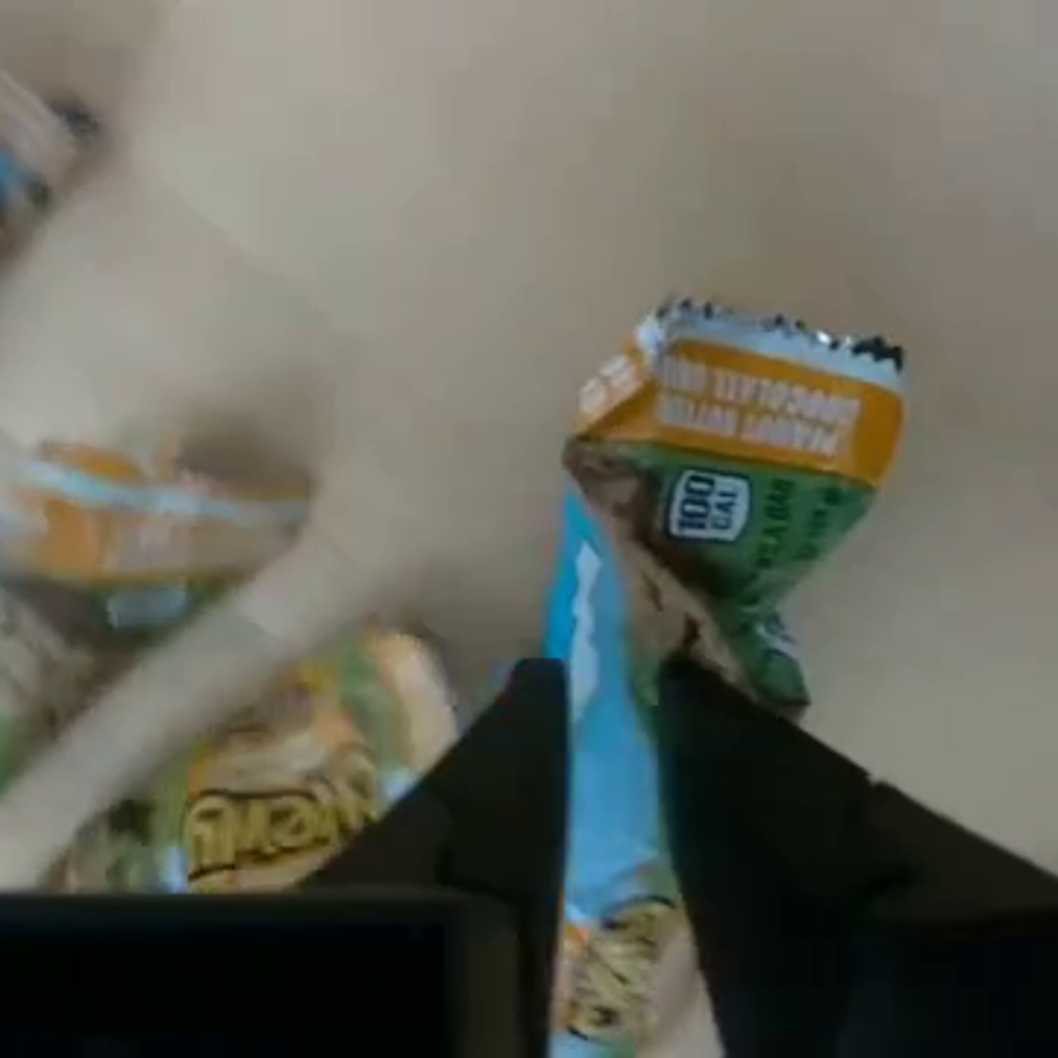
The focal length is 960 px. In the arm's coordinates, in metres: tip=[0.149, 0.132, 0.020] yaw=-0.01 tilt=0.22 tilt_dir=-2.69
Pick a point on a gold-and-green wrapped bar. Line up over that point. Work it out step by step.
Gold-and-green wrapped bar: pixel (745, 456)
Spot straight below the gripper: (614, 695)
Gap right in the picture ≈ 0.011 m
Gap up in the picture ≈ 0.029 m
Picture right, in the arm's axes = (cos(yaw), sin(yaw)) = (cos(-0.01), sin(-0.01)) = (1.000, -0.010)
Picture up, in the arm's axes = (-sin(yaw), cos(yaw)) = (0.010, 1.000)
Move = gap right × picture right + gap up × picture up = 0.011 × (1.000, -0.010) + 0.029 × (0.010, 1.000) = (0.011, 0.029) m
New position = tip + move = (0.149, 0.132) + (0.011, 0.029) = (0.160, 0.161) m
Distance to move = √(0.011² + 0.029²) = 0.031 m
Lined up before moving (within 0.02 m)? 0.031 ≥ 0.02, so no
